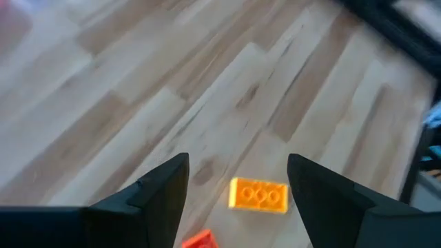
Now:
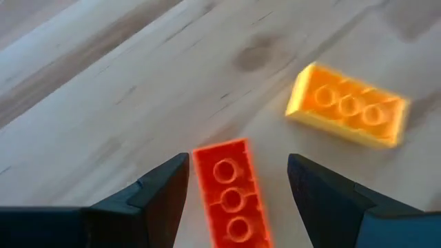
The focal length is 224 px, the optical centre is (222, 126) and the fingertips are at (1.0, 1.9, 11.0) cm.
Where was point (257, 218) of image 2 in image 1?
out of view
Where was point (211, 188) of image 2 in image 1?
out of view
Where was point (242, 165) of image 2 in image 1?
[211, 247]
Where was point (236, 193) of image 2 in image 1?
out of view
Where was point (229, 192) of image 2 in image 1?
out of view
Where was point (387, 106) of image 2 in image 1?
[279, 190]
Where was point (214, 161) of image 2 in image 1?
out of view
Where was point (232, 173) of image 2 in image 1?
out of view
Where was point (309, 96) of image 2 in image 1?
[239, 197]
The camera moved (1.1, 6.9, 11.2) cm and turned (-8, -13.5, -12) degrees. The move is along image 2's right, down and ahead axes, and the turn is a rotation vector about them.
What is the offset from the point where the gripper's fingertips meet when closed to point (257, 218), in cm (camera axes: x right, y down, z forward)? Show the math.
Match in image 1: out of view, so can't triangulate
Estimated depth ≈ 12.3 cm
Right of the camera = (x - centre x) * depth / focal length = (257 - 222) * 12.3 / 224 = 1.9 cm
Down from the camera = (y - centre y) * depth / focal length = (218 - 126) * 12.3 / 224 = 5.1 cm
From the fingertips = (right, down, depth) - fingertips = (1.9, 5.1, 12.3) - (1.0, 1.9, 11.0) = (0.9, 3.2, 1.3) cm
Would the fingertips close on that exact spot? no
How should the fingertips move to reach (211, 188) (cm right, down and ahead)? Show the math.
Match in image 1: out of view, so can't triangulate
Estimated depth ≈ 12.4 cm
Right of the camera = (x - centre x) * depth / focal length = (211 - 222) * 12.4 / 224 = -0.6 cm
Down from the camera = (y - centre y) * depth / focal length = (188 - 126) * 12.4 / 224 = 3.4 cm
From the fingertips = (right, down, depth) - fingertips = (-0.6, 3.4, 12.4) - (1.0, 1.9, 11.0) = (-1.6, 1.5, 1.4) cm
Would the fingertips close on that exact spot? no
